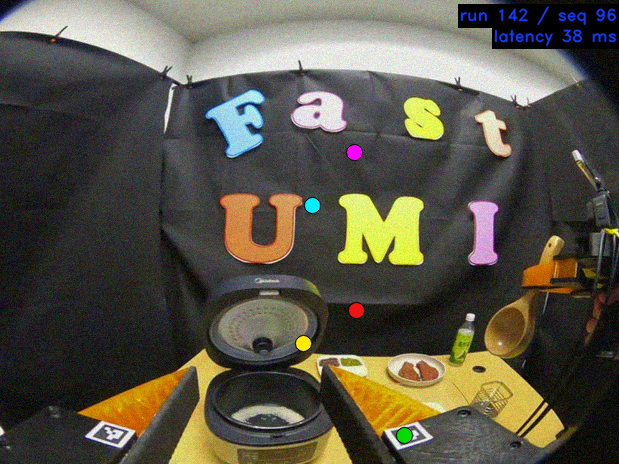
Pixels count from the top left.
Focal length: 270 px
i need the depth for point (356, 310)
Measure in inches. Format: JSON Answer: {"result_in": 35.9}
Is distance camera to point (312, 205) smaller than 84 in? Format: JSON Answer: {"result": true}
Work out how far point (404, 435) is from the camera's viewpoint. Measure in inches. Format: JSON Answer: {"result_in": 2.3}
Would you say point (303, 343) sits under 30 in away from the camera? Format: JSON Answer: {"result": true}
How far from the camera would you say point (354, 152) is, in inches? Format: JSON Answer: {"result_in": 37.6}
